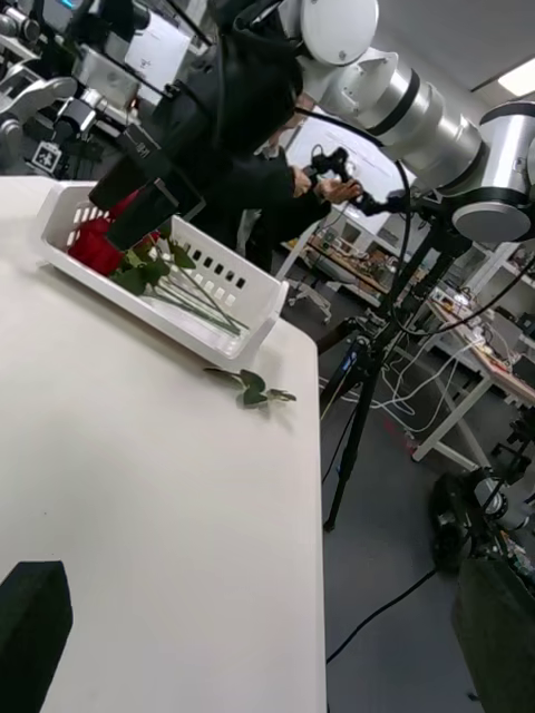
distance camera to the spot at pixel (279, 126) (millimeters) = 385
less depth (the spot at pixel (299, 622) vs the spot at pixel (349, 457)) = spot at pixel (299, 622)
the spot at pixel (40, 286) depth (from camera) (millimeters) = 594
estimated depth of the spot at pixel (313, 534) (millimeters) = 490
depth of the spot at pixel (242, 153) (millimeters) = 386
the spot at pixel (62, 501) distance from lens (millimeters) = 355
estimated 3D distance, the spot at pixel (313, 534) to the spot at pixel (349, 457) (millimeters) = 1094
